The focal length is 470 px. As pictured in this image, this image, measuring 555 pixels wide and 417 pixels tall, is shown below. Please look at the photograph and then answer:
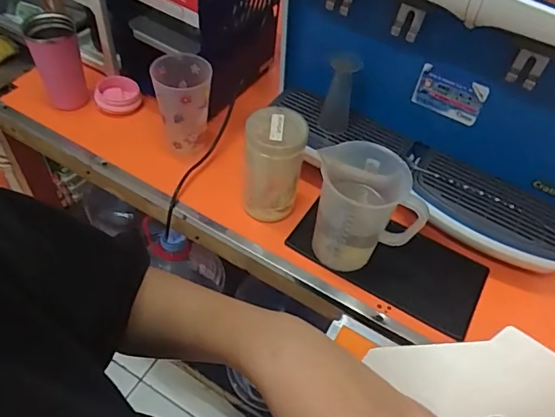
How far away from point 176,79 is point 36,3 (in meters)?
0.476

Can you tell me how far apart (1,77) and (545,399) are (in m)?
1.081

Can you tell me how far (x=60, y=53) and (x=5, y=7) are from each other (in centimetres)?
32.2

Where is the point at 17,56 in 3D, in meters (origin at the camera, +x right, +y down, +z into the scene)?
(-0.540, -0.315, 0.978)

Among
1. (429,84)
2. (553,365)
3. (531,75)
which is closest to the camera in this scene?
(553,365)

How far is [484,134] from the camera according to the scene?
734 mm

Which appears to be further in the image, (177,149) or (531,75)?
(177,149)

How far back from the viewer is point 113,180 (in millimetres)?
814

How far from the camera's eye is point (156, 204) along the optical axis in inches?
31.56

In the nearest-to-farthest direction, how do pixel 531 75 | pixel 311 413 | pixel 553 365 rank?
pixel 311 413 → pixel 553 365 → pixel 531 75

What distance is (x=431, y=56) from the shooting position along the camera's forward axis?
0.673 meters

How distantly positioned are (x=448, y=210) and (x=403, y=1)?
1.015 feet

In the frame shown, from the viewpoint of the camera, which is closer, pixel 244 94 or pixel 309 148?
pixel 309 148

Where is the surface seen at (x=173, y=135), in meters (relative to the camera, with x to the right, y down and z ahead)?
(-0.174, -0.122, 0.787)

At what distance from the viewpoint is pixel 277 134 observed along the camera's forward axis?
0.654 metres

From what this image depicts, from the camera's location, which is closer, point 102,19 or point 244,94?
point 102,19

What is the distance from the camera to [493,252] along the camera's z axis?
2.374 ft

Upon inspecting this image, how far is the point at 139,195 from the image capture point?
808 millimetres

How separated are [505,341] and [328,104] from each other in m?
0.544

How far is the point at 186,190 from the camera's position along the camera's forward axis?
78.9 cm

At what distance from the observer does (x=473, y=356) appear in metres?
0.289

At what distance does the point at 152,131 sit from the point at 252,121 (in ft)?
0.893

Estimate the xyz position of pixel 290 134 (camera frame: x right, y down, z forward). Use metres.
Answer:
(0.018, -0.103, 0.658)
